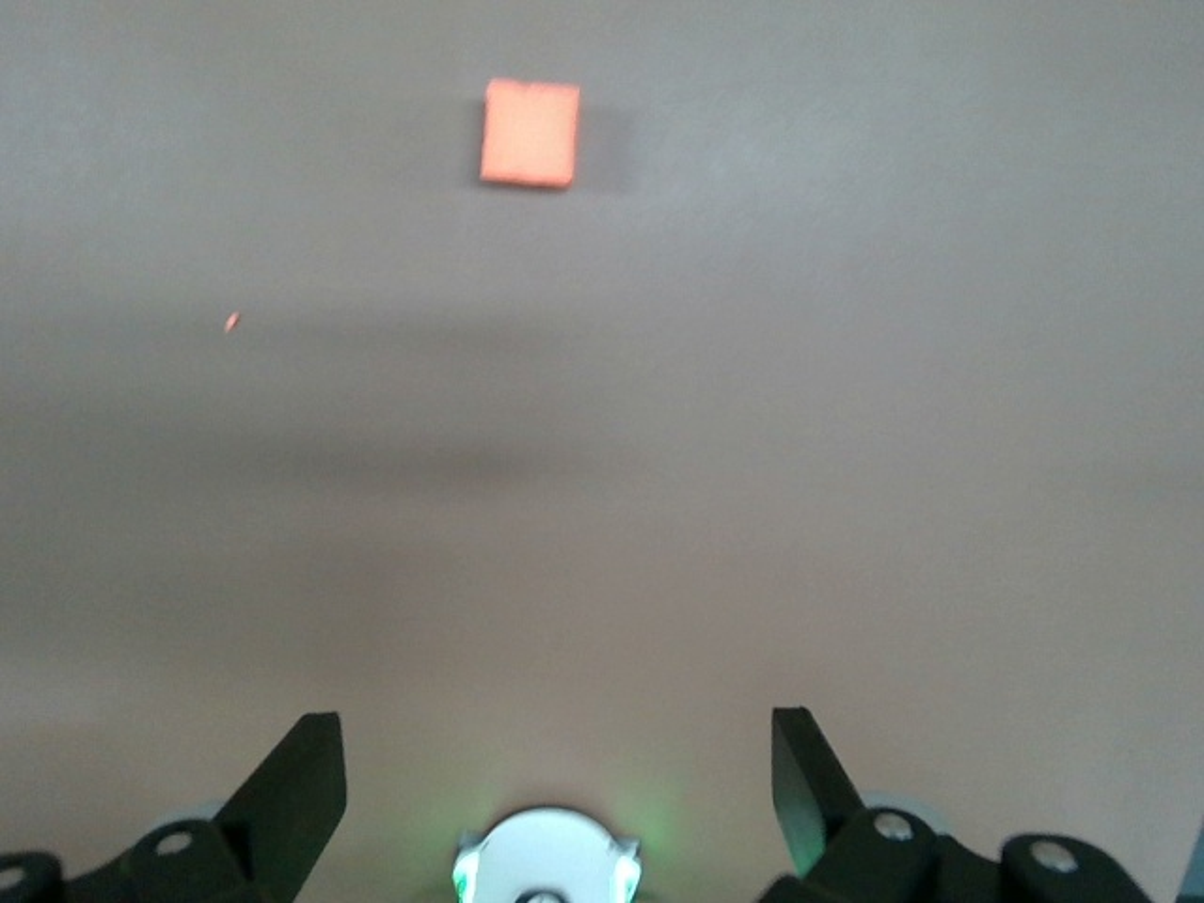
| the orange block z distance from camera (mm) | 517 |
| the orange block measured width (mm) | 64 |
